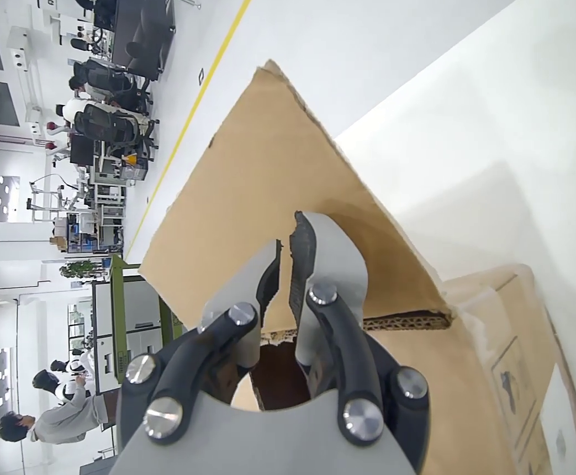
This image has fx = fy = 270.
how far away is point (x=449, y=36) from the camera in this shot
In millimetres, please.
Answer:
786
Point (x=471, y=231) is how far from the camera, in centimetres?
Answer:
23.3
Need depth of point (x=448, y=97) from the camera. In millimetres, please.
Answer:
233
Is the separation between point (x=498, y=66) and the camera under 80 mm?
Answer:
No.
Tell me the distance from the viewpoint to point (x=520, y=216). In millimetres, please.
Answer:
204
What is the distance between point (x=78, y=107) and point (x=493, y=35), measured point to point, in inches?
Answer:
184.4
